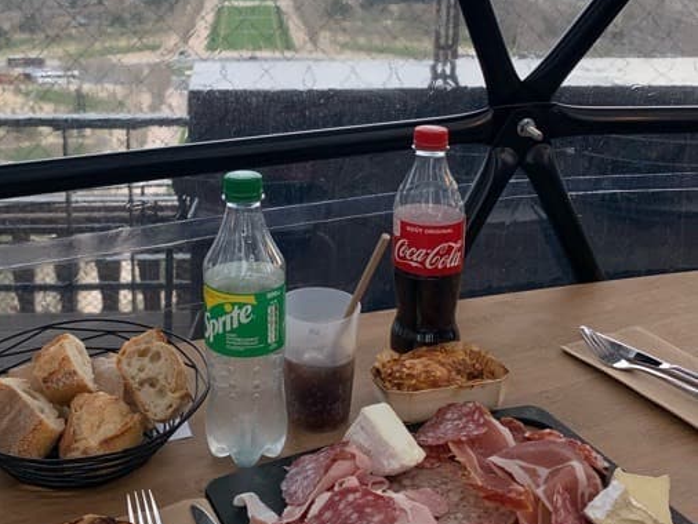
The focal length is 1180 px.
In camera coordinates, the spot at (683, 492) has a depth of 88.8 centimetres.
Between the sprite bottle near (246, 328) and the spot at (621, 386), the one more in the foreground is the sprite bottle near (246, 328).
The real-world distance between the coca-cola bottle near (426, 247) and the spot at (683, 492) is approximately 27.4 centimetres.
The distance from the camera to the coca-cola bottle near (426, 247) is 101.2 centimetres.
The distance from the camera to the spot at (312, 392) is 95.6 centimetres.
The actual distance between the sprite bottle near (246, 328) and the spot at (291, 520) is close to 14.1 centimetres.
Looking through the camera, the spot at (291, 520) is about 83.0 centimetres away.
